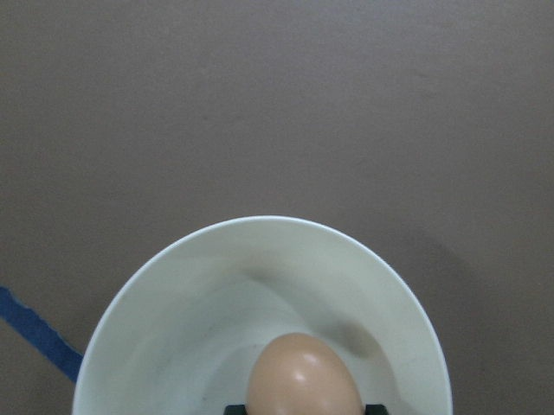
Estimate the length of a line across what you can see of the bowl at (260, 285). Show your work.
True size ~ 11.4 cm
Opposite edges: (103, 316), (426, 316)
Size in pixels = 426 - 103 = 323 px
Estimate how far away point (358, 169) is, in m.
0.206
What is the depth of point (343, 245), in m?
0.157
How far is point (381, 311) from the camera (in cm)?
16.4
